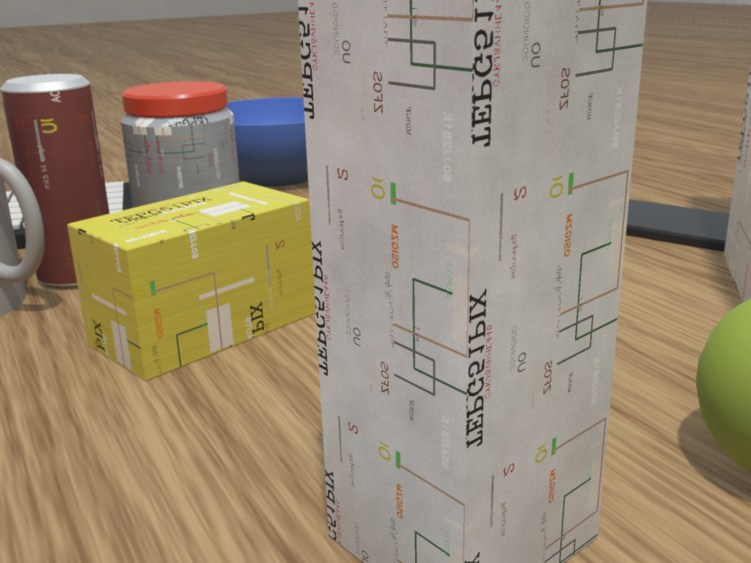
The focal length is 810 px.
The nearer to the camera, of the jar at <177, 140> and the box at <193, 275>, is the box.
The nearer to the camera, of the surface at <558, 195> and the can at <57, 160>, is the surface at <558, 195>.
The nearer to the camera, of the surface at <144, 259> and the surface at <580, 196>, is the surface at <580, 196>.
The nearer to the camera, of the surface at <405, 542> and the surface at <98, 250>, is the surface at <405, 542>.
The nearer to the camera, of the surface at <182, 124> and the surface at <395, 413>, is the surface at <395, 413>.
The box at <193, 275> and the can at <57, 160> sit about 152 millimetres from each other.
